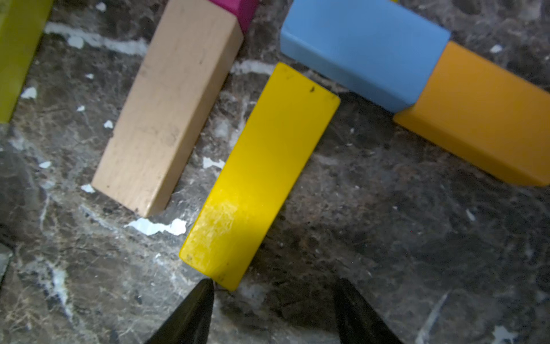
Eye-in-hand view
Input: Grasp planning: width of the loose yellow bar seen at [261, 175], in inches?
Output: 1.2
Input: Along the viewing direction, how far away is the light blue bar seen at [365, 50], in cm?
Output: 7.6
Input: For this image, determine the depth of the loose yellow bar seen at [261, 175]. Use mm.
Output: 81
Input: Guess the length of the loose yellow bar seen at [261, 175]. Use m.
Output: 0.089
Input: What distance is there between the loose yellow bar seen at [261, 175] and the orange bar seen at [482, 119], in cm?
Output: 8.9
